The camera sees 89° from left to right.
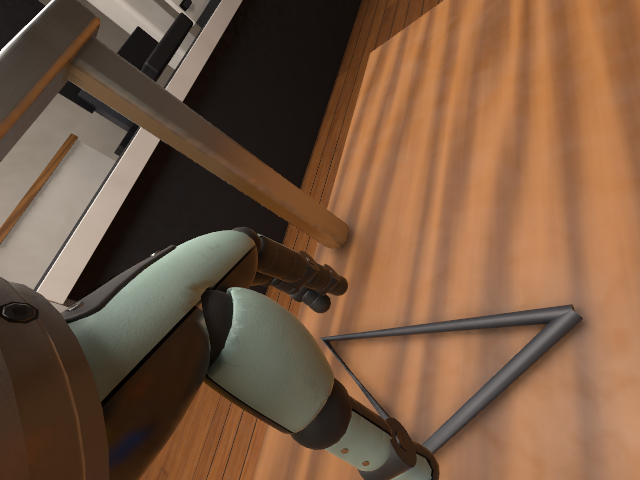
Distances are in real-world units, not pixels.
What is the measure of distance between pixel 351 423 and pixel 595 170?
294 millimetres

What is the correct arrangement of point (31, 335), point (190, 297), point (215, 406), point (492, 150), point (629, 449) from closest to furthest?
point (31, 335)
point (190, 297)
point (629, 449)
point (492, 150)
point (215, 406)

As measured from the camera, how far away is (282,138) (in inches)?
94.95

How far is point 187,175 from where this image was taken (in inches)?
73.75

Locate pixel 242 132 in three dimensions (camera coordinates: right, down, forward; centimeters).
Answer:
(-51.9, -72.0, 217.8)

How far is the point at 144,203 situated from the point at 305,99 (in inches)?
61.60

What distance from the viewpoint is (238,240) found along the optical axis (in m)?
0.10

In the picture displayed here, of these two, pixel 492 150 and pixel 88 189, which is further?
pixel 88 189

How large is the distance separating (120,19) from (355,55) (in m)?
2.12

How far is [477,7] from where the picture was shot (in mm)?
480

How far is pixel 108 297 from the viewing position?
63 millimetres

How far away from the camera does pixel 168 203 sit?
1776 mm

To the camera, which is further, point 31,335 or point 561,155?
point 561,155

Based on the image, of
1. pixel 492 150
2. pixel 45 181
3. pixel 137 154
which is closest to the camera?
pixel 492 150

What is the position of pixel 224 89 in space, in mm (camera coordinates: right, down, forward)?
(-626, -987, 2133)

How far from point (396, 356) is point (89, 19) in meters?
0.39

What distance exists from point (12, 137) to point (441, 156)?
39.9 cm

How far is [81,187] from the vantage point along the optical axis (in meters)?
3.03

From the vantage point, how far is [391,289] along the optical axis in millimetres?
351

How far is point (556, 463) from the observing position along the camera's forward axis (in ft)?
0.65

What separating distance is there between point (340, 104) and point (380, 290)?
256.1cm

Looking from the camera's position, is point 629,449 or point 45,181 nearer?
point 629,449

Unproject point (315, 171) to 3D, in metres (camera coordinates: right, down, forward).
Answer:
(-0.033, -0.508, 2.411)
